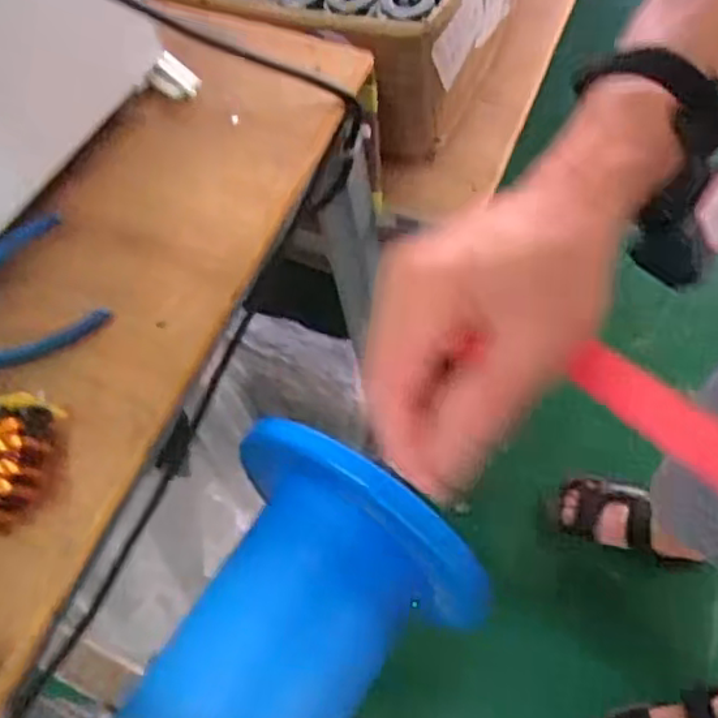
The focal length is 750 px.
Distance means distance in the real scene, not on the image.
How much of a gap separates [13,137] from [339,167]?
0.244 meters

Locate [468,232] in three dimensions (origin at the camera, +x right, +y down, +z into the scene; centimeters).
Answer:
(4.1, -4.9, 27.1)

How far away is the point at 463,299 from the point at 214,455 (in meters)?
0.992

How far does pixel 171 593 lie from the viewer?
1.168m

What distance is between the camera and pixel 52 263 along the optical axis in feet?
1.601

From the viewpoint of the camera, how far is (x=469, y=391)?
0.266 meters

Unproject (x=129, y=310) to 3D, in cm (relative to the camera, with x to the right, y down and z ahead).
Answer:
(-14.1, -3.5, 46.9)

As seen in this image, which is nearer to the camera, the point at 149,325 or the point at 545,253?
the point at 545,253

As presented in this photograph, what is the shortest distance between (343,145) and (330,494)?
0.277 meters

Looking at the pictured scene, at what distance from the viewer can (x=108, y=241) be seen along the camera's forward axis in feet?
1.621

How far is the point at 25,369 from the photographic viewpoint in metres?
0.465

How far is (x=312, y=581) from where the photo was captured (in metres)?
0.446

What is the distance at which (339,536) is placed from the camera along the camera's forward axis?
17.79 inches

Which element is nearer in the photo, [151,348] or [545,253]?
[545,253]

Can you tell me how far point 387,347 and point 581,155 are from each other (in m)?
0.113

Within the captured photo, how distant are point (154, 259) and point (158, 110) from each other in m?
0.130

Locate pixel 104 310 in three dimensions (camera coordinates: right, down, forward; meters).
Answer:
(-0.156, -0.035, 0.466)

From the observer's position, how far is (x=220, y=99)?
53.0 cm

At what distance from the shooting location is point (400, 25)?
0.575 metres

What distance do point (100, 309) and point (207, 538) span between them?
74.8 cm
